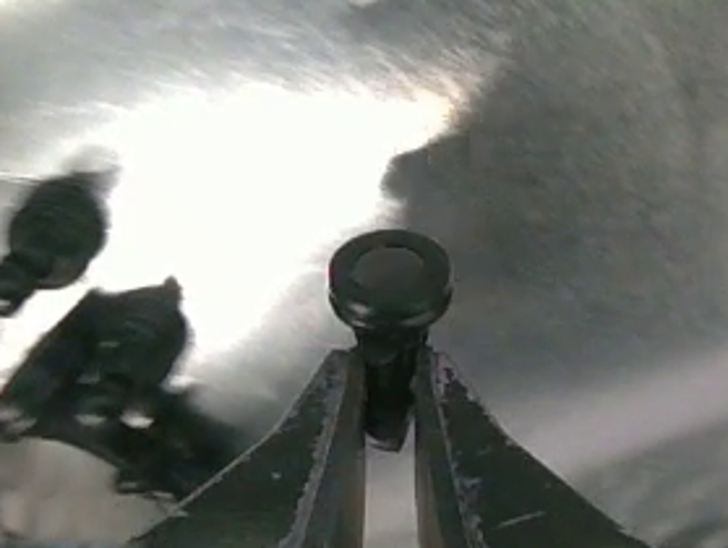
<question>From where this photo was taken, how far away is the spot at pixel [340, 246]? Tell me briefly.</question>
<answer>That's 0.149 meters.</answer>
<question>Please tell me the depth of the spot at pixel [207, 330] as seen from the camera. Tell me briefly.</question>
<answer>Roughly 0.170 meters.</answer>
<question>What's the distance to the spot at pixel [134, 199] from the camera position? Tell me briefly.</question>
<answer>About 0.162 meters from the camera.</answer>
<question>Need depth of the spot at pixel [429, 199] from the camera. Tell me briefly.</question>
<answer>The camera is 0.158 meters from the spot at pixel [429, 199].</answer>
